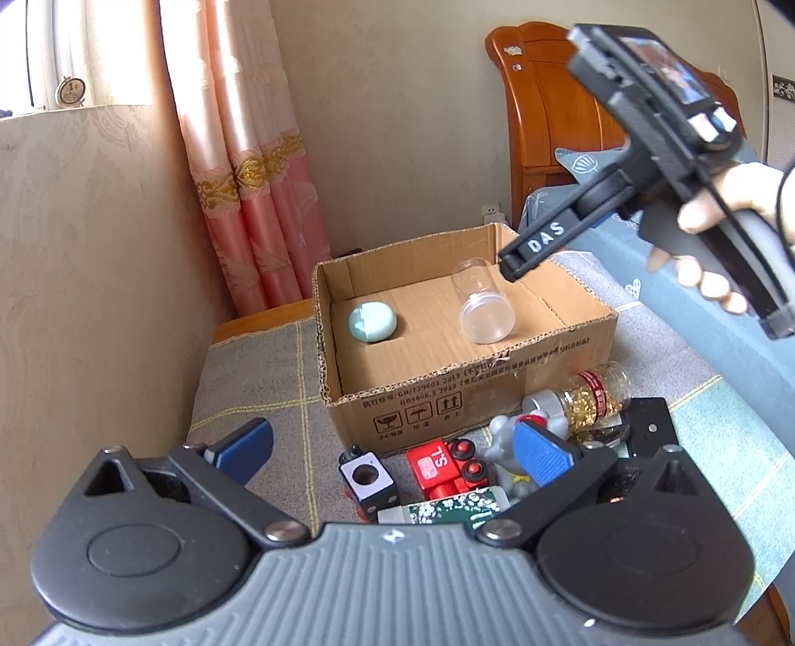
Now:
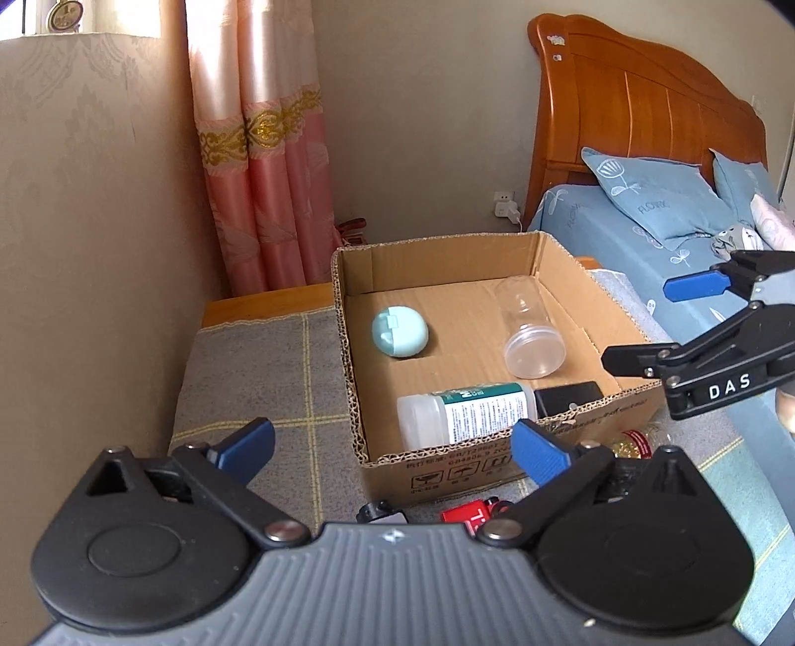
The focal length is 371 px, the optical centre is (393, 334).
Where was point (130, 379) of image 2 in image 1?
[153, 381]
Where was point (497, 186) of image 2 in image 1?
[482, 200]
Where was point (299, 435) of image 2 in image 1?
[293, 412]
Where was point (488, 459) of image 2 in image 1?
[437, 400]
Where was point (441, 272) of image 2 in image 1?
[411, 272]
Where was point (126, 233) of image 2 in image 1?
[143, 266]
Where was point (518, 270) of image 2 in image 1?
[482, 261]
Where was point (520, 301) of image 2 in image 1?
[477, 282]
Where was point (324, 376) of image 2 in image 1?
[314, 366]
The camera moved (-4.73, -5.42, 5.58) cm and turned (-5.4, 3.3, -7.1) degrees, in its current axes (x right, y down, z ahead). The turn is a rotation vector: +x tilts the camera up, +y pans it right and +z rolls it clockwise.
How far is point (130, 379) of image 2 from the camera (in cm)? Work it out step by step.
Same point in image 1: (153, 381)
Lens distortion: too large to triangulate
Depth by eye ≈ 27.1 cm
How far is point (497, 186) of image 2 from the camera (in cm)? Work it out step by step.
Same point in image 1: (482, 200)
Lens distortion: too large to triangulate
Depth by eye ≈ 126.1 cm
